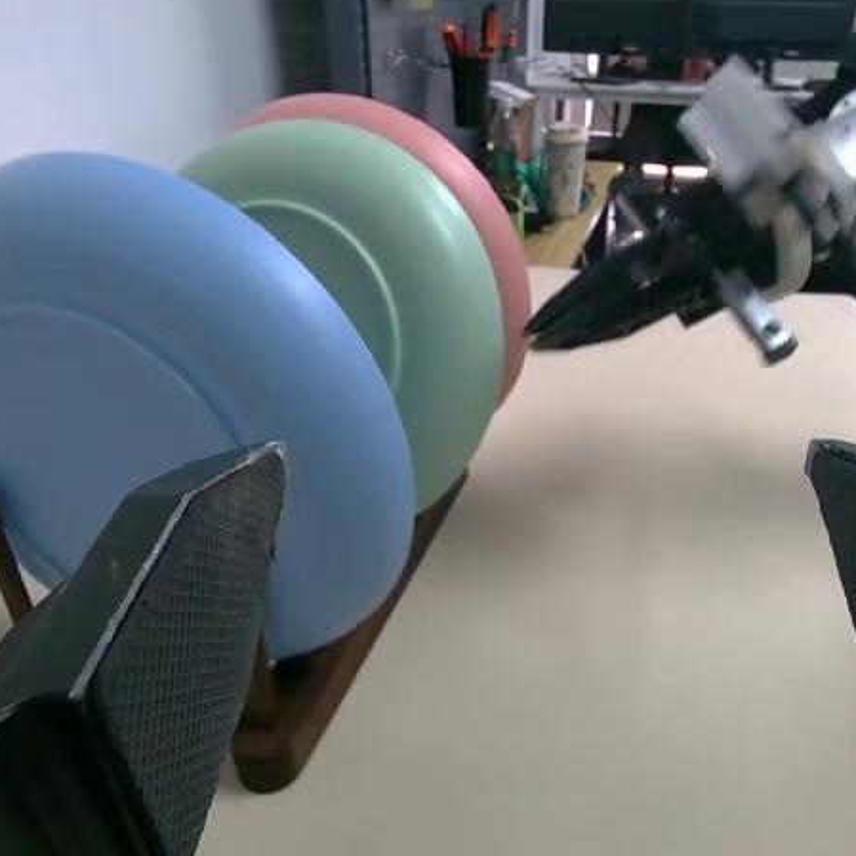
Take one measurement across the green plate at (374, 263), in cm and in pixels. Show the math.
True size ~ 14.9 cm
Edge pixels: (274, 122), (487, 423)
Size in the image = sqrt((487 - 274)**2 + (423 - 122)**2) = 369 px
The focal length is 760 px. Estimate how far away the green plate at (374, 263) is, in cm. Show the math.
Distance from the camera = focal length * true size / size in the image = 760 * 14.9 / 369 = 30.7 cm
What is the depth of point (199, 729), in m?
0.072
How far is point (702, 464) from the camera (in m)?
0.430
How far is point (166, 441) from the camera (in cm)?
21.8
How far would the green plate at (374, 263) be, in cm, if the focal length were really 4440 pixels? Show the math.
Distance from the camera = focal length * true size / size in the image = 4440 * 14.9 / 369 = 179.3 cm
